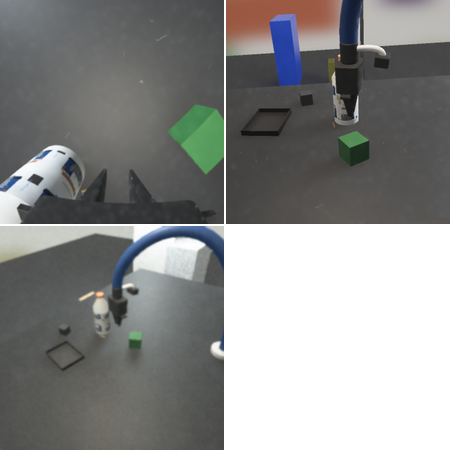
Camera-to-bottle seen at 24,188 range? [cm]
Around 10.5cm

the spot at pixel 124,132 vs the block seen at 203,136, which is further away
The spot at pixel 124,132

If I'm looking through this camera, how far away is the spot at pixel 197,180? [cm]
Around 19.9cm

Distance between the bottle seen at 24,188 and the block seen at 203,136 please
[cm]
Around 16.5cm

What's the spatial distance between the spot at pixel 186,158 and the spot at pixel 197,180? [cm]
Around 4.6cm

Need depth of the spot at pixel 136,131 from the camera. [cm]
Around 19.5cm

